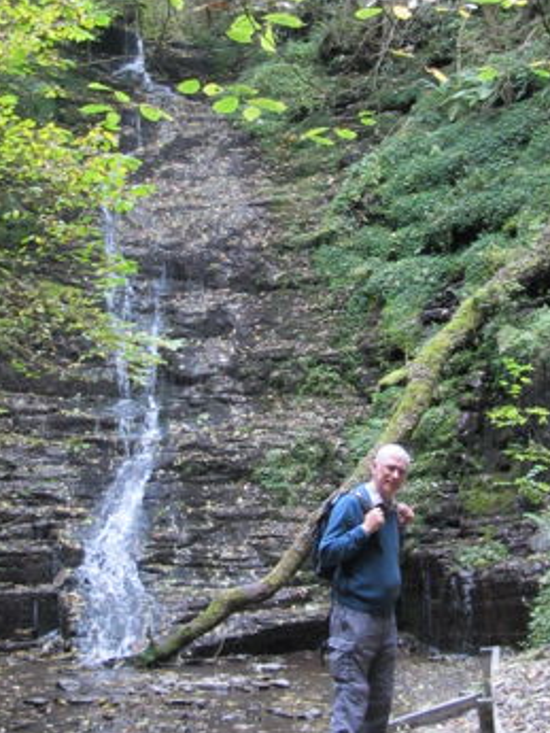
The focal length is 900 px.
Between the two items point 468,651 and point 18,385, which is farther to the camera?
point 18,385

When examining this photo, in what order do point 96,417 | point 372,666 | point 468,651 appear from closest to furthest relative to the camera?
point 372,666, point 468,651, point 96,417

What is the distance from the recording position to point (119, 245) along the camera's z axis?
2109 centimetres

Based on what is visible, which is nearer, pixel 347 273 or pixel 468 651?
pixel 468 651

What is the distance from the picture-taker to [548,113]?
1742 centimetres

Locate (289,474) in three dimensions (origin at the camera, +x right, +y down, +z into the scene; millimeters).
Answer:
(242, 1734, 14546)

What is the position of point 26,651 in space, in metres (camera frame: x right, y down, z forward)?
(-3.05, 3.49, 11.25)

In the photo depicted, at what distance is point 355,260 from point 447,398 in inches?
260

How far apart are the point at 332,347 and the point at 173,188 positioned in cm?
836

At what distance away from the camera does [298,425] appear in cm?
1575

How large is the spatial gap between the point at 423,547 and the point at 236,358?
729cm

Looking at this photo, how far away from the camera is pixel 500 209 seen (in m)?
16.3

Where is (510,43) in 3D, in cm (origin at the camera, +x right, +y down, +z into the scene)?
(458, -627, 1737)

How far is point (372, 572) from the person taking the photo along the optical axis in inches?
193

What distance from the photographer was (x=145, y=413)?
658 inches

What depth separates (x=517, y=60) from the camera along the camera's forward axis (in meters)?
14.3

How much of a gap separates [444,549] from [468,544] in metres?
0.31

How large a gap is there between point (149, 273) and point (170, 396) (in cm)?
433

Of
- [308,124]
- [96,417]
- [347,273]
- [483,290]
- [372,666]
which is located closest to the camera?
[372,666]

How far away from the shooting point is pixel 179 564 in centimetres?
1291

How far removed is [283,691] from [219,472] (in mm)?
5504

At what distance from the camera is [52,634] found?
1158 cm

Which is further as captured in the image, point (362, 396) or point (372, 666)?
point (362, 396)
